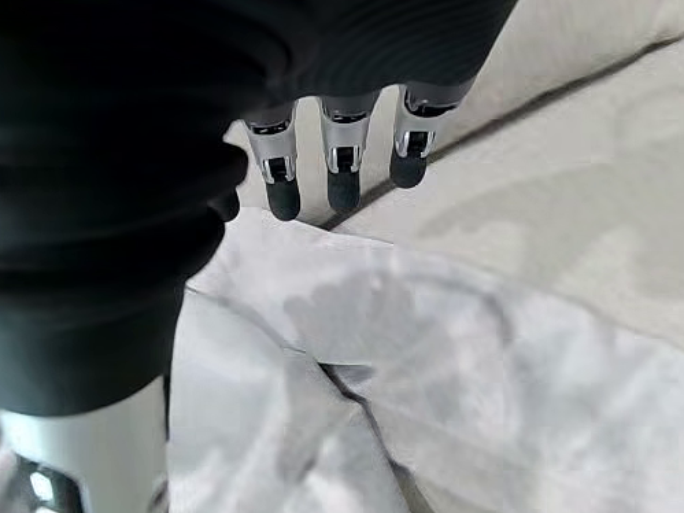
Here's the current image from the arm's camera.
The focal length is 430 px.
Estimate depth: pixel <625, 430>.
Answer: It's 18.3 centimetres away.
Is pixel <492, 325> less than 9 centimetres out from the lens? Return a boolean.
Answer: false
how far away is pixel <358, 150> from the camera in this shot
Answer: I'd say 16.9 centimetres.
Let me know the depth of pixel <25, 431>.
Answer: I'd estimate 5.8 centimetres.
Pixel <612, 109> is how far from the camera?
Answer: 25.4 centimetres.
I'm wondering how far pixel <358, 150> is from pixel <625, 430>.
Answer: Somewhere around 15.3 centimetres.
